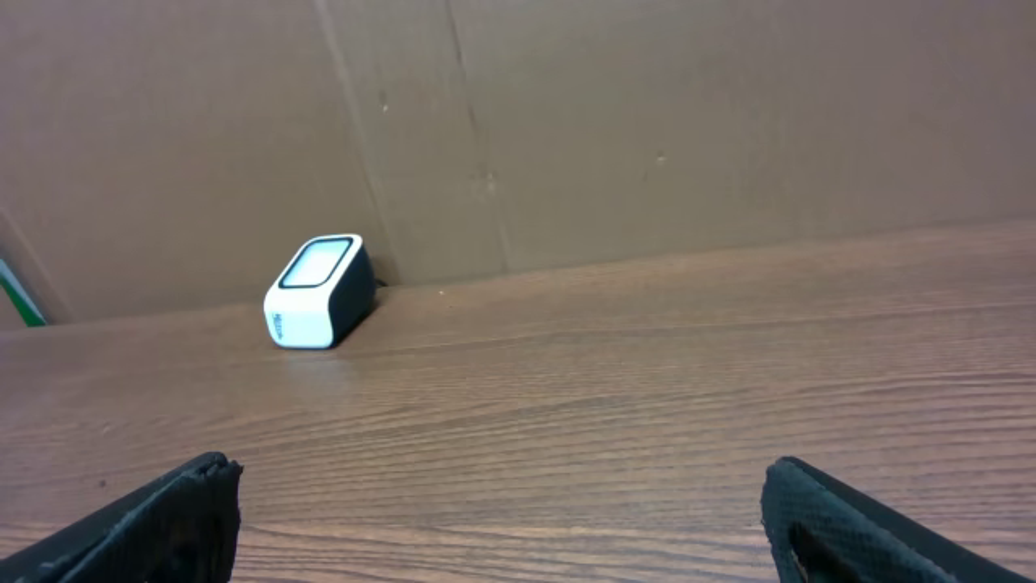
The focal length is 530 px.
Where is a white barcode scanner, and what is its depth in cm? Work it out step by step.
Location: (318, 302)
Endpoints: (267, 291), (374, 291)
Span in the image = 374 − 267 = 107 px
True span ≈ 11.6 cm
Depth = focal length × true span ÷ span in the image = 530 × 11.6 ÷ 107 = 57.5 cm
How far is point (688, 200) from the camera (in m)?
0.58
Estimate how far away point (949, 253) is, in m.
0.49
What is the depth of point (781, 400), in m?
0.36
